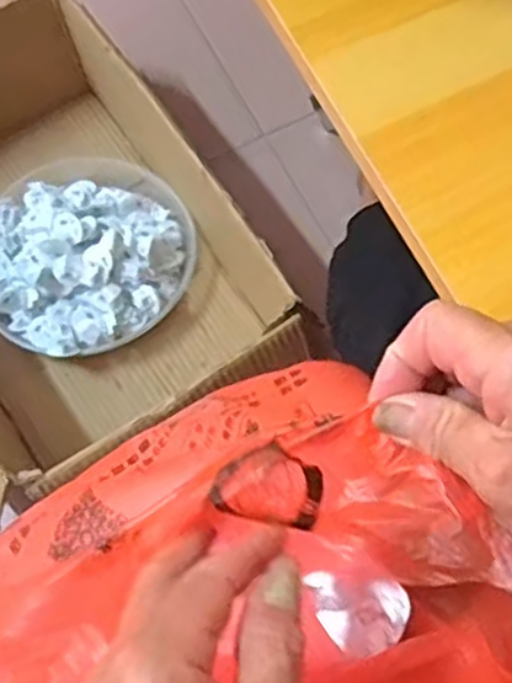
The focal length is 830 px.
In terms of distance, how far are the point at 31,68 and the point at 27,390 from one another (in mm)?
355

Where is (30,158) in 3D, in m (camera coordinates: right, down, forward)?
(-0.258, -0.209, 0.973)

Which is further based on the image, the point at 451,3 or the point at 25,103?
the point at 25,103

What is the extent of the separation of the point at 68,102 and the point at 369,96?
0.664 meters

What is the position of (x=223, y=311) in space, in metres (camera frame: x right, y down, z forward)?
(-0.035, -0.031, 0.898)

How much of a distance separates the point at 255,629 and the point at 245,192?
2.403ft

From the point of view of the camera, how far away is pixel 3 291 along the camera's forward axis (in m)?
0.861

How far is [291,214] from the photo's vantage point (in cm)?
94.5

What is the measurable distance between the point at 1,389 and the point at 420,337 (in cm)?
63.8

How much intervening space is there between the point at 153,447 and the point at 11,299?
464mm

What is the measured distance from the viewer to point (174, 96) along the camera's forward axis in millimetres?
1001

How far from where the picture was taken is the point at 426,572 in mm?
309

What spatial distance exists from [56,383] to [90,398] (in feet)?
0.126

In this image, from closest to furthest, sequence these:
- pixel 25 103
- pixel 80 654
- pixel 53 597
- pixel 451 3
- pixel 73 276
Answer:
pixel 80 654
pixel 53 597
pixel 451 3
pixel 73 276
pixel 25 103

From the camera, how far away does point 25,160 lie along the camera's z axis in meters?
0.973

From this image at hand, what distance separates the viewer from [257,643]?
10.56 inches

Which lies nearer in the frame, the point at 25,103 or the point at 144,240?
the point at 144,240

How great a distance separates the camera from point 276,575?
0.946 ft

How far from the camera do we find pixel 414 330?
1.017 ft

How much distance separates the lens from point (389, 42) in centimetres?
41.8

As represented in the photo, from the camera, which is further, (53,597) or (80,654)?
(53,597)

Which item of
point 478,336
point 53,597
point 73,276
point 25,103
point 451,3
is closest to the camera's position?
point 478,336

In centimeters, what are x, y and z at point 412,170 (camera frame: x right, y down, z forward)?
(7.3, -7.9, 38.9)
